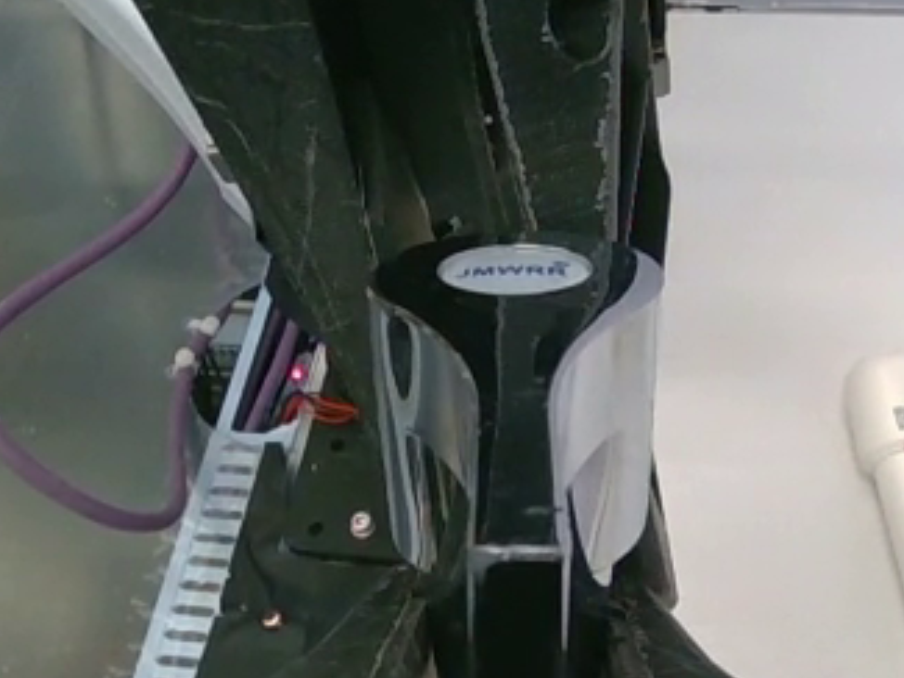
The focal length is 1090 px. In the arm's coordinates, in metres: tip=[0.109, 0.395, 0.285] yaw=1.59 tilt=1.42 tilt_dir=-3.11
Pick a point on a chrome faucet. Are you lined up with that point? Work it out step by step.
Chrome faucet: pixel (518, 423)
Where the gripper would land if it went straight down: (515, 594)
Error right in the picture ≈ 0.004 m
Error up in the picture ≈ -0.003 m
Picture right, in the arm's axes = (cos(yaw), sin(yaw)) = (cos(1.59), sin(1.59)) = (-0.019, 1.000)
Picture up, in the arm's axes = (-sin(yaw), cos(yaw)) = (-1.000, -0.019)
Move = error right * picture right + error up * picture up = 0.004 * (-0.019, 1.000) + (-0.003) * (-1.000, -0.019) = (0.003, 0.004) m
Target = tip + move = (0.109, 0.395) + (0.003, 0.004) = (0.112, 0.399) m
Length of the move = sqrt(0.003^2 + 0.004^2) = 0.005 m
Lined up (within 0.02 m)? 0.005 < 0.02, so yes
